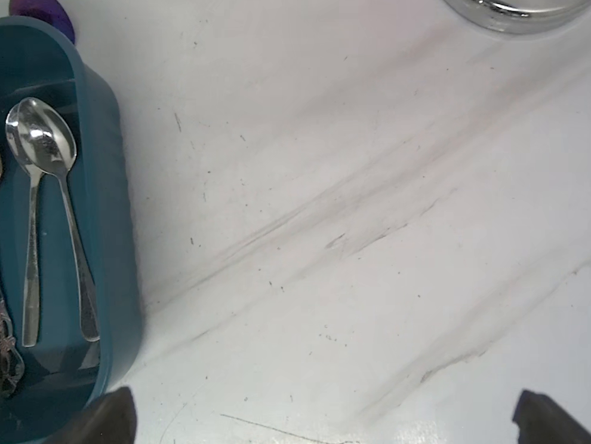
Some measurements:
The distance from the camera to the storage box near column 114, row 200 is 10.7 inches.
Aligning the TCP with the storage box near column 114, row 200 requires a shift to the left.
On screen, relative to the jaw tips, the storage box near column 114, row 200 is higher.
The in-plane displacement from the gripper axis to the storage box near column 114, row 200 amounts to 5.6 inches to the left and 1.6 inches down.
